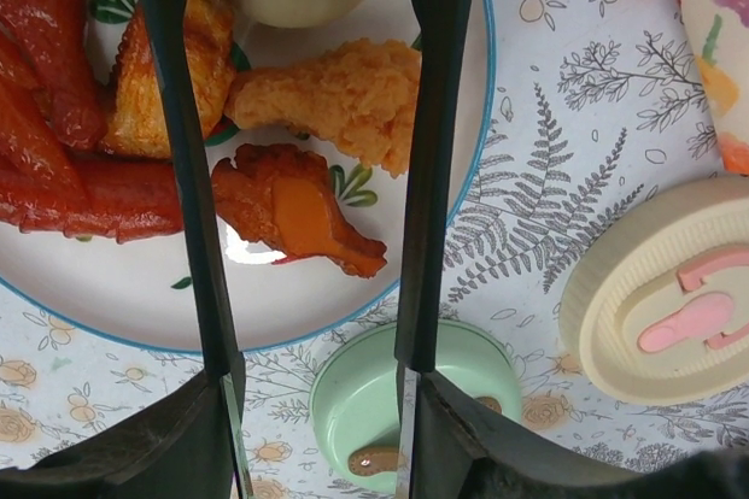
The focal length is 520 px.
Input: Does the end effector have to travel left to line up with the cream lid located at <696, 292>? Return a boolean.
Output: false
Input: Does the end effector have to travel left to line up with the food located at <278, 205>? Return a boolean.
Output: true
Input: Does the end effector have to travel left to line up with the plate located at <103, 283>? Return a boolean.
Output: true
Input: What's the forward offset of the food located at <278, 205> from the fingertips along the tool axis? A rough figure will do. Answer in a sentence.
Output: The forward distance from the fingertips along the tool axis to the food located at <278, 205> is 5 centimetres.
